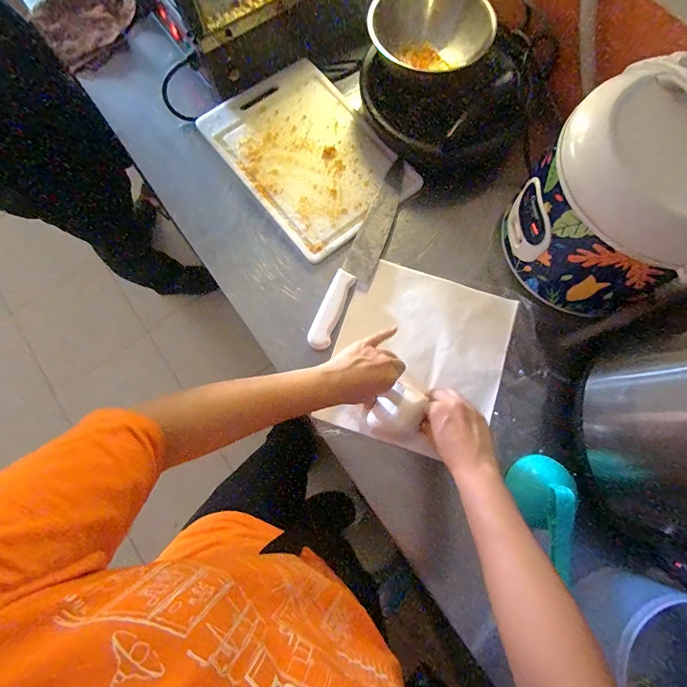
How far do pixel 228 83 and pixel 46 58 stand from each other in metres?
0.350

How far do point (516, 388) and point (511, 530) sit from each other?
0.791ft

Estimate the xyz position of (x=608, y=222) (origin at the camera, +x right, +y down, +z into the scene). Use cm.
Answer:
(29.3, -13.4, 41.0)

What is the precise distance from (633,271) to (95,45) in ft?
3.160

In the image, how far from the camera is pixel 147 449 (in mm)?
299

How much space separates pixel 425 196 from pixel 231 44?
0.390 m

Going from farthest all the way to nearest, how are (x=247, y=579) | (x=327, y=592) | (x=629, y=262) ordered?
(x=629, y=262)
(x=327, y=592)
(x=247, y=579)

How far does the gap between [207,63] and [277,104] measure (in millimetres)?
124

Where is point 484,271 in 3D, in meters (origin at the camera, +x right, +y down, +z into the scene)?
(0.231, -0.119, 0.611)

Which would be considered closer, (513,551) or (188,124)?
(513,551)

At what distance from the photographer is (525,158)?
1.982ft

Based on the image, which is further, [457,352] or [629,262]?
[457,352]

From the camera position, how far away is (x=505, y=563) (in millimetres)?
344

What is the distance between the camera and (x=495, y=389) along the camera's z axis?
21.52 inches

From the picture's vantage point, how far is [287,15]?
0.603m

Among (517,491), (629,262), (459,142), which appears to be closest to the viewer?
(629,262)

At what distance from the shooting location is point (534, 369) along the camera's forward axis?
0.559 m

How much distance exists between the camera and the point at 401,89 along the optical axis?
605mm

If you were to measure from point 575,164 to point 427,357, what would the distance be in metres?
0.299

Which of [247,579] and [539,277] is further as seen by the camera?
[539,277]

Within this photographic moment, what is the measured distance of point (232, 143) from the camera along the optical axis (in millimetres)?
642

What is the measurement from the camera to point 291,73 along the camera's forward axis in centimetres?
67.2

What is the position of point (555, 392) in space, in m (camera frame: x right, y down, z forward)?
(0.307, 0.071, 0.539)
